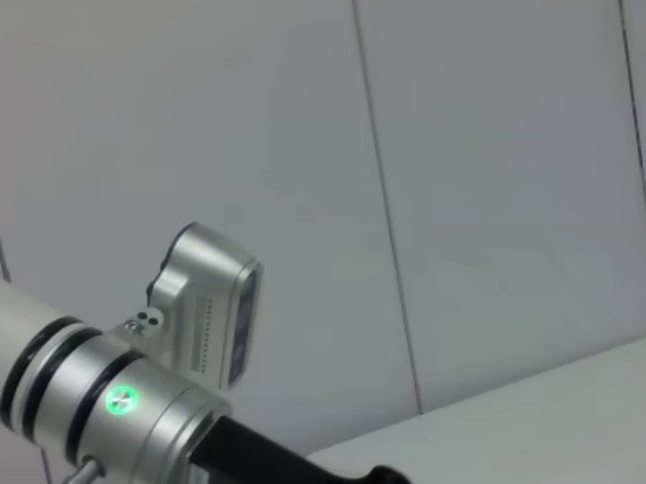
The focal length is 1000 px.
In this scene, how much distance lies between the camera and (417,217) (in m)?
1.06

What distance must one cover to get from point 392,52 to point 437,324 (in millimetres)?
291

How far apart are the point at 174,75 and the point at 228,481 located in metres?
0.57

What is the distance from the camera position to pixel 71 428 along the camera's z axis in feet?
1.46

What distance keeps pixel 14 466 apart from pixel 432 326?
0.45m

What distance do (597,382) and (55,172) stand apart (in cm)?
58.3

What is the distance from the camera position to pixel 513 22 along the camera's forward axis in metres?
1.15

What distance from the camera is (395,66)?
3.473 feet

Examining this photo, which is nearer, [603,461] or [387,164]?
[603,461]

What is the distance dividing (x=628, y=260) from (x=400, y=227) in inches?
13.63

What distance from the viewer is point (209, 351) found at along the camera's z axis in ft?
1.69

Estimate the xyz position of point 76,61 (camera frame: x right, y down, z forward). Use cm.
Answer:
(-21.1, -15.4, 88.1)

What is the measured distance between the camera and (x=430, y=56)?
1.08m

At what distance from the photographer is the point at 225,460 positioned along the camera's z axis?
0.44m

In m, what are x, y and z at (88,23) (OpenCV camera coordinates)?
(-0.202, -0.188, 0.888)

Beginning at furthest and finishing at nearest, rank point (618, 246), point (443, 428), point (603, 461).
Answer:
1. point (618, 246)
2. point (443, 428)
3. point (603, 461)

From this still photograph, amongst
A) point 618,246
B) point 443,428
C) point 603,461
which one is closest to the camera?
point 603,461

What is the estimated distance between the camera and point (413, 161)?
1066mm

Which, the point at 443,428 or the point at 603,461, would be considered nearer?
the point at 603,461

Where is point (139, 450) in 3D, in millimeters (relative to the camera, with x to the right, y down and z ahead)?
(-81, 92, 438)

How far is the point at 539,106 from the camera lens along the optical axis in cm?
116.2

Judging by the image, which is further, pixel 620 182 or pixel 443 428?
pixel 620 182

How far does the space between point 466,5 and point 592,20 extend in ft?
0.63
